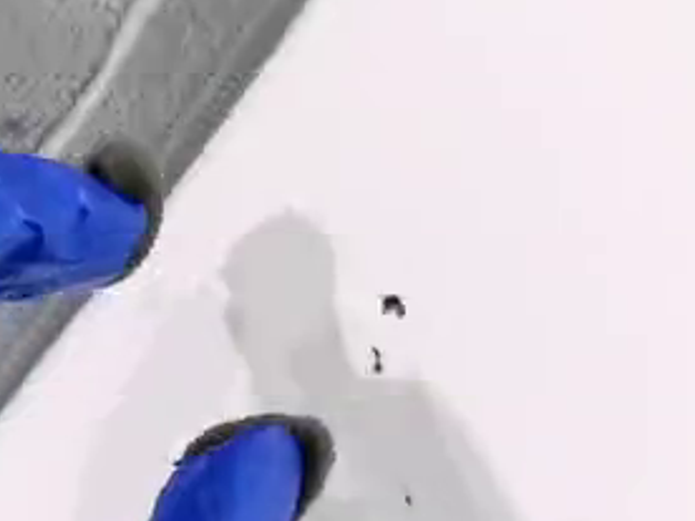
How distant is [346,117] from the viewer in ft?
0.530

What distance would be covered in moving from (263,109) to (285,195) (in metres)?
0.014

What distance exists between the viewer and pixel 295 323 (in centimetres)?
16.7

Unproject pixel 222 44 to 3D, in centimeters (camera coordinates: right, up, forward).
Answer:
(-1.9, 3.3, 17.5)

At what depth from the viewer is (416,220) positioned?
15.7 centimetres

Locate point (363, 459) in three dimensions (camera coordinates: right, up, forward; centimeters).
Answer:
(0.2, -2.9, 16.2)

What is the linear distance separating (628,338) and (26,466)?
0.106 m

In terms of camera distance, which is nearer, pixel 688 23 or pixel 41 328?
pixel 688 23

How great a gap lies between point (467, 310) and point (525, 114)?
0.027 meters

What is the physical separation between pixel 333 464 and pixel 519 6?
69 mm

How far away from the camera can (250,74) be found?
172mm

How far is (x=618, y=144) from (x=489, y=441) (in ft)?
0.143

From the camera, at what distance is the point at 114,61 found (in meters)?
0.185

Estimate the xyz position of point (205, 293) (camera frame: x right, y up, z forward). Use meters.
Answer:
(-0.022, -0.005, 0.174)

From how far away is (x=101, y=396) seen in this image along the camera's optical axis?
0.604 feet

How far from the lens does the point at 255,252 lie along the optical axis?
170mm

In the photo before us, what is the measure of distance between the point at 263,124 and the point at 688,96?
6.2 centimetres

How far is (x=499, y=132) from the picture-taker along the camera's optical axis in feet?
0.493

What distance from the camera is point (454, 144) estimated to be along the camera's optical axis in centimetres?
15.3
